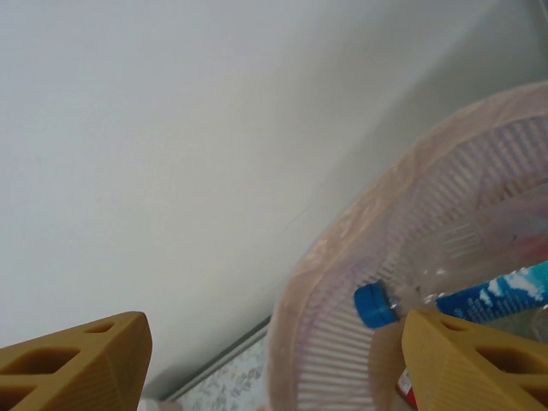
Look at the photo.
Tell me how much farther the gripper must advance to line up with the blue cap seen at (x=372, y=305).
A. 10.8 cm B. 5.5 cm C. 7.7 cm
A.

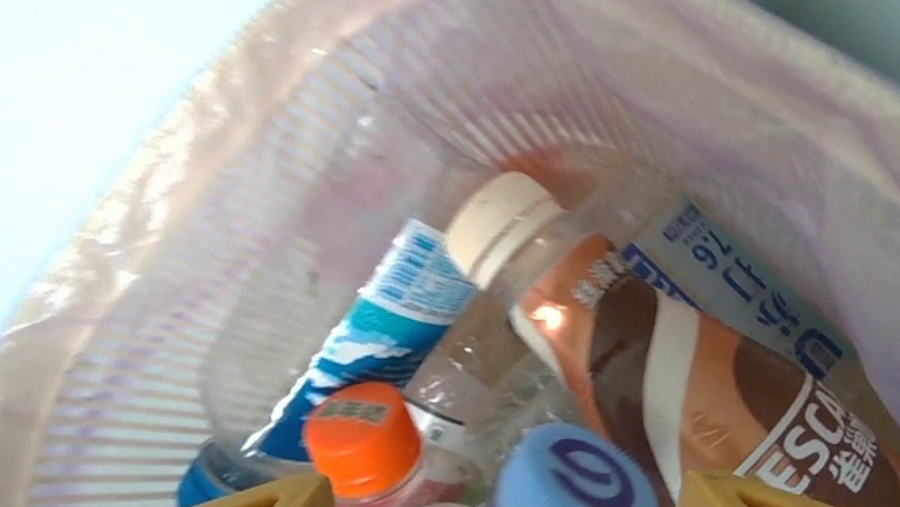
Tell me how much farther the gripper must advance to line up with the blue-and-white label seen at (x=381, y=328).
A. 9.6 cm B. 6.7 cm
A.

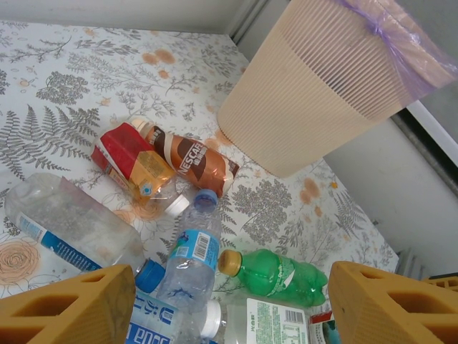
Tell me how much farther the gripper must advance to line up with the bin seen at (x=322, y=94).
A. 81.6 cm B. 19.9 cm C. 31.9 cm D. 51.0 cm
C.

